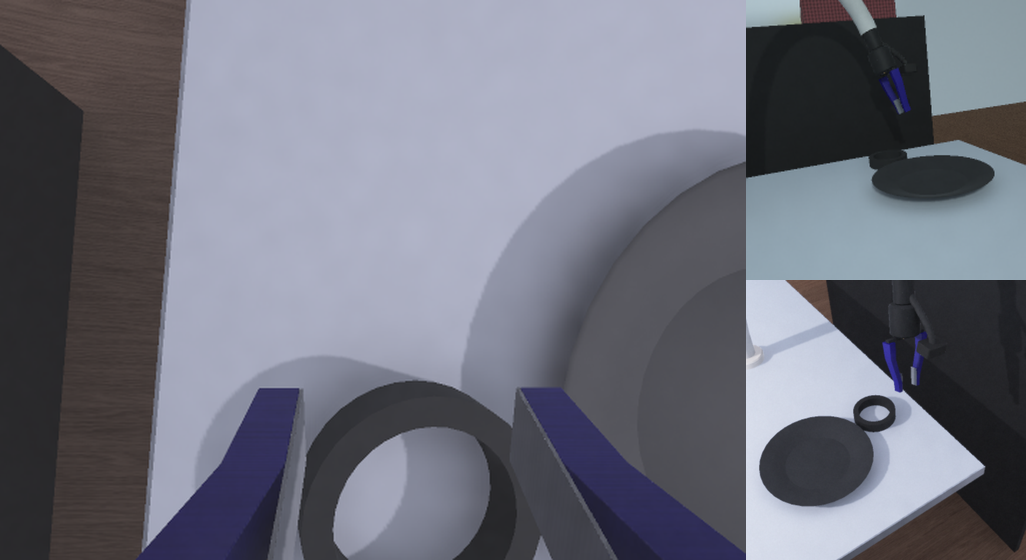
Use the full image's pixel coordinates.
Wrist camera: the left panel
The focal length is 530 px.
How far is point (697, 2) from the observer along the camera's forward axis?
0.25 m

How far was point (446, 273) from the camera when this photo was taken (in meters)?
0.23

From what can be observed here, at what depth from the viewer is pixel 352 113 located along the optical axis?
21.8 centimetres

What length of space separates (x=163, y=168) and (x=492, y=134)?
0.69 metres

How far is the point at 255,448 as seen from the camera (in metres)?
0.08

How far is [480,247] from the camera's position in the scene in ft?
0.77

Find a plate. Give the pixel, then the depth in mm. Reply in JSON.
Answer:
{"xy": [714, 359], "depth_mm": 264}

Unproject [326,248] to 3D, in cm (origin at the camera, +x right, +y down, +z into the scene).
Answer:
(-2.0, -1.3, 22.0)

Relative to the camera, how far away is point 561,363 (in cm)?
24.9

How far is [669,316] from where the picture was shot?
256mm

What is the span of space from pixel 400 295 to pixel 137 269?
683 millimetres

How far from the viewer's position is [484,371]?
0.789ft

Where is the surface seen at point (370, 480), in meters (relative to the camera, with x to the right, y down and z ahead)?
(-0.002, 0.086, 0.232)

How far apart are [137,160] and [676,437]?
2.536 ft

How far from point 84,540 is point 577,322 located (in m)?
0.87
